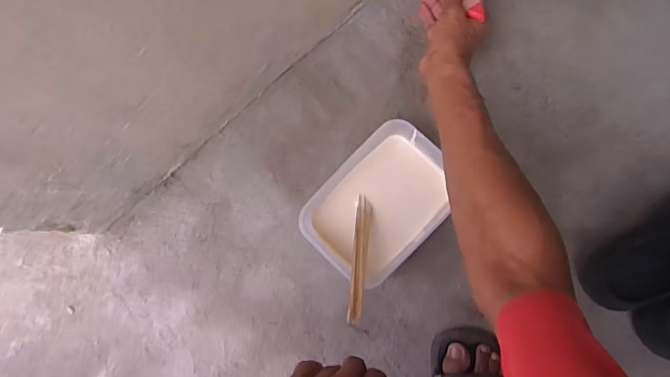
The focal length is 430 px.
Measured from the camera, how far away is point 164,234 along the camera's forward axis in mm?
653

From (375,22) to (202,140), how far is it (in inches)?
12.17

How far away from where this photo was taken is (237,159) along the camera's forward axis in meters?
0.647

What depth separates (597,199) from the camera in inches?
23.17

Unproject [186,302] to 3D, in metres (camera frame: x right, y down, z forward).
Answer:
(-0.224, 0.171, 0.647)

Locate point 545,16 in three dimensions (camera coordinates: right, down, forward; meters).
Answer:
(0.300, -0.246, 0.612)

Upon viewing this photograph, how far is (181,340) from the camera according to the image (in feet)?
2.116

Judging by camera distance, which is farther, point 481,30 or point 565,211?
point 565,211

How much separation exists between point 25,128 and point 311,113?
36.4 centimetres

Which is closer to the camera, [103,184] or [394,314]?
[103,184]

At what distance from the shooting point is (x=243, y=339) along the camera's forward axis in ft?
2.088

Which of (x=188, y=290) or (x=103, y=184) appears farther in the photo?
(x=188, y=290)

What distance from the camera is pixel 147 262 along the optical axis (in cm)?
65.2

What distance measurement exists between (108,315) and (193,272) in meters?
0.149

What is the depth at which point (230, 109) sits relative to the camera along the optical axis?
0.607 meters

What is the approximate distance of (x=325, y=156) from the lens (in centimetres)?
62.9

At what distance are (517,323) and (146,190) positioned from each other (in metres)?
0.533

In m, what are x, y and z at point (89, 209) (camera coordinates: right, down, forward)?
(-0.319, 0.027, 0.558)

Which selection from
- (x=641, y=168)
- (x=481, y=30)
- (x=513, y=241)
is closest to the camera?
(x=513, y=241)

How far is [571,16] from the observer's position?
610mm

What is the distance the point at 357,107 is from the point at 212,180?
244mm

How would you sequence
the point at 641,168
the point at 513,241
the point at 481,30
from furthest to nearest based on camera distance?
the point at 641,168 → the point at 481,30 → the point at 513,241

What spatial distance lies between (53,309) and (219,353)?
27.2 centimetres
